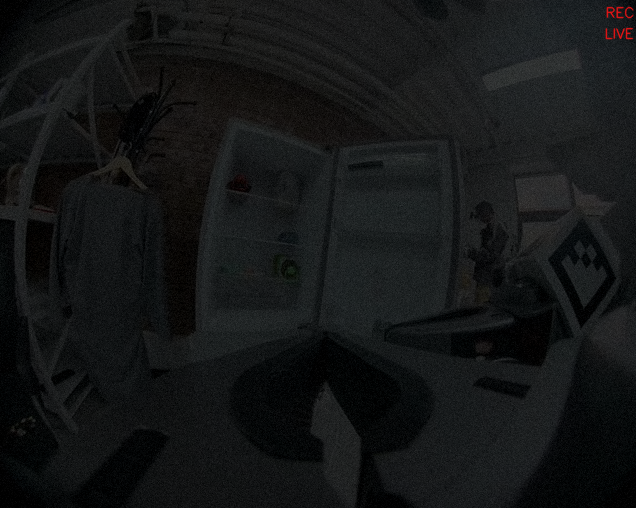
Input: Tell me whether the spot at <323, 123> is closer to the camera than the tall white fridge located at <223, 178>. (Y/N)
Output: N.
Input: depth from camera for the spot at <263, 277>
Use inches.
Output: It's about 29.0 in away.
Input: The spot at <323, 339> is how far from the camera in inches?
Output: Approximately 4.2 in.
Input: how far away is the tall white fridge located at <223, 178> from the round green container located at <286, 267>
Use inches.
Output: I get 18.7 in.
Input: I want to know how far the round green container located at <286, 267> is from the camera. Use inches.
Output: Its depth is about 31.7 in.
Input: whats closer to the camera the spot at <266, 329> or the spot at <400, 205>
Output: Pretty sure it's the spot at <400, 205>.
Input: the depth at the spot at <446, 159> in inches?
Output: Roughly 17.7 in.
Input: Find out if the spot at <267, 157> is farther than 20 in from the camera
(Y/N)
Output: Y.
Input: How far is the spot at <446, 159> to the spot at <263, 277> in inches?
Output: My estimate is 34.2 in.
